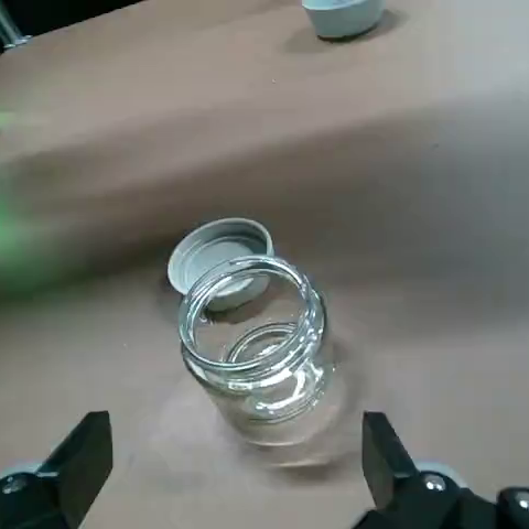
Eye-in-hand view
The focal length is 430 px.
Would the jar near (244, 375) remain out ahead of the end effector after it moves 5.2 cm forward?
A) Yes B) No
A
